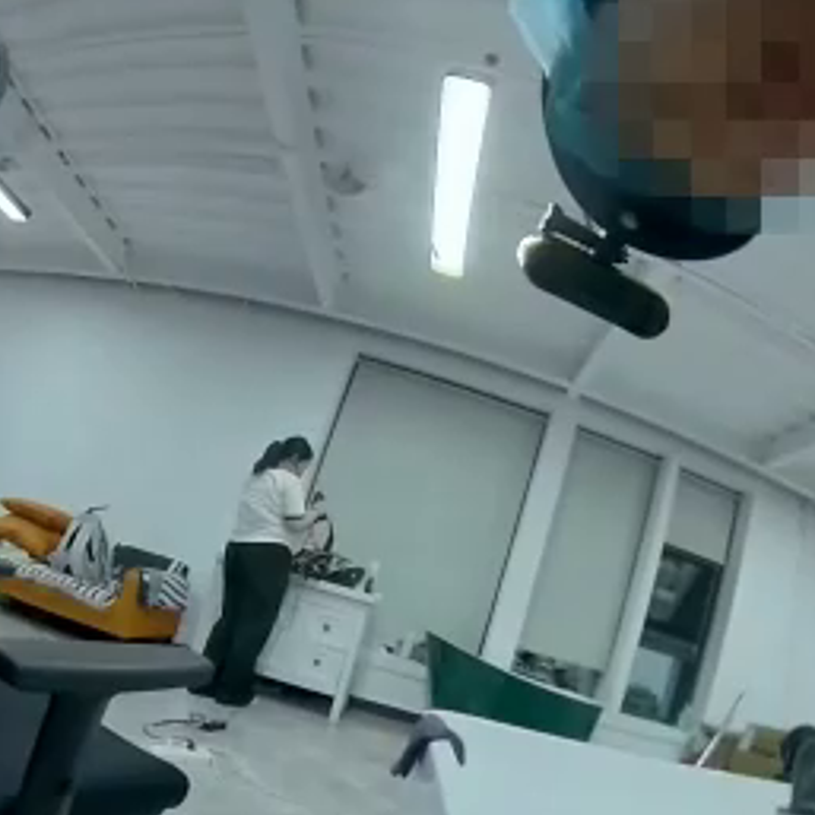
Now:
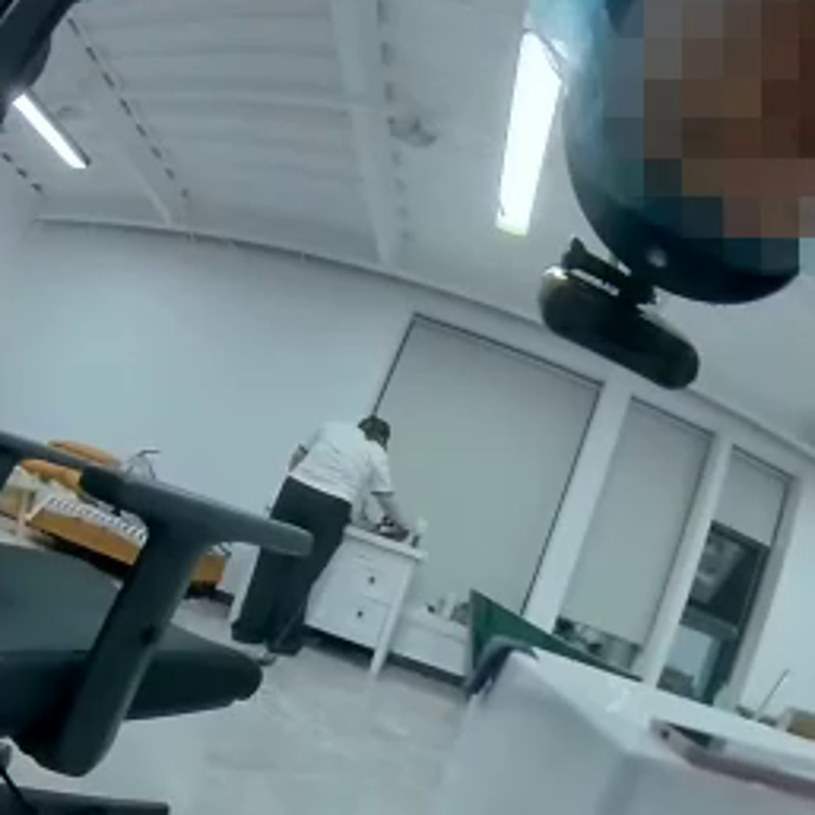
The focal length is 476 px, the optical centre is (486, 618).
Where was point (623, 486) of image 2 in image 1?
[573, 516]
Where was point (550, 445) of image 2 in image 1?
[499, 478]
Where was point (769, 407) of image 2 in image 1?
[713, 429]
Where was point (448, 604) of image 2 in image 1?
[406, 643]
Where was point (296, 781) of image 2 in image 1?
out of view
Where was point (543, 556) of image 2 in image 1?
[499, 590]
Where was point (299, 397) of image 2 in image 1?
[244, 444]
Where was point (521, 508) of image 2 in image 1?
[474, 544]
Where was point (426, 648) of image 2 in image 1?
[386, 690]
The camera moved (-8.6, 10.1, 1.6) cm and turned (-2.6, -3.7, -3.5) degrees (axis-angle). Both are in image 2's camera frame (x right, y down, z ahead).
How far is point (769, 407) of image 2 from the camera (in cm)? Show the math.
Match in image 1: (713, 429)
Lens distortion: too large to triangulate
Depth ≈ 319.1 cm
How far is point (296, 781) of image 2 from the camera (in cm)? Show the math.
Match in image 1: out of view, so can't triangulate
Depth ≈ 117.6 cm
